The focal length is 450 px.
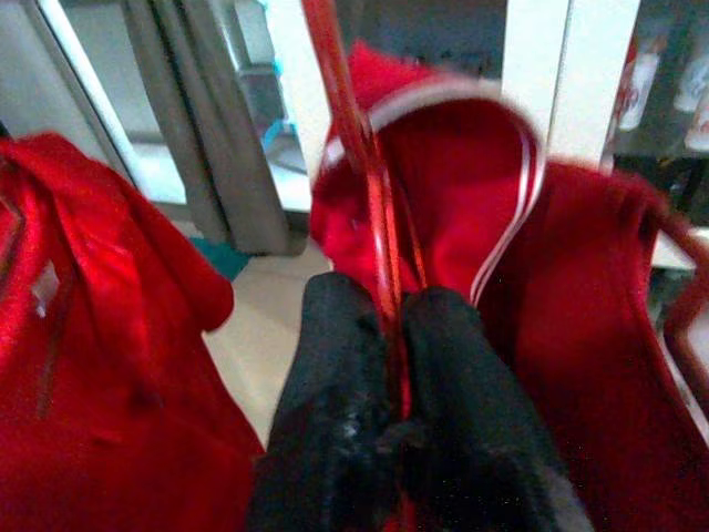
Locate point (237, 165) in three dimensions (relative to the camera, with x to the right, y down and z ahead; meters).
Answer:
(-0.288, -0.239, 1.122)

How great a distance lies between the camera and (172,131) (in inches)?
42.69

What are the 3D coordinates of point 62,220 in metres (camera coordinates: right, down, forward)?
(-0.188, -0.027, 0.291)

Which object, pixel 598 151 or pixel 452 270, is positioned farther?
pixel 598 151

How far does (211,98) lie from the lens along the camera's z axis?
1017mm

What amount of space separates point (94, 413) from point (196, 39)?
86.1 cm

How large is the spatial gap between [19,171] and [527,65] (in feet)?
1.621

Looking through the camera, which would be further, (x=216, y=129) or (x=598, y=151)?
(x=216, y=129)

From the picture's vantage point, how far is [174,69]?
1.001 meters

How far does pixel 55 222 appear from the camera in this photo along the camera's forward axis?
291 millimetres

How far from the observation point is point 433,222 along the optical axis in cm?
12.6

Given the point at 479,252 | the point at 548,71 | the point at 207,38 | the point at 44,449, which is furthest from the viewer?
the point at 207,38

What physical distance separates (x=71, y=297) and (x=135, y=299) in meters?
0.041

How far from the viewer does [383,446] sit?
0.062 meters

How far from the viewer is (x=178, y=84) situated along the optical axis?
102.4cm

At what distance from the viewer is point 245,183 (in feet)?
3.798

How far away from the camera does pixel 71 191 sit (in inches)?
11.46

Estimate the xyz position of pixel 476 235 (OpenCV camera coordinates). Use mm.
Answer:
(34, -7, 125)

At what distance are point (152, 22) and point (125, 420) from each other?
0.892 metres

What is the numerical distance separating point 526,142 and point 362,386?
0.079 m

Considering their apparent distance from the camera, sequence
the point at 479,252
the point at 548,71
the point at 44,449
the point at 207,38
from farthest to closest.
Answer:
the point at 207,38, the point at 548,71, the point at 44,449, the point at 479,252

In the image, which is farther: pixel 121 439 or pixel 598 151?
pixel 598 151

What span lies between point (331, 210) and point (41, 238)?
246mm
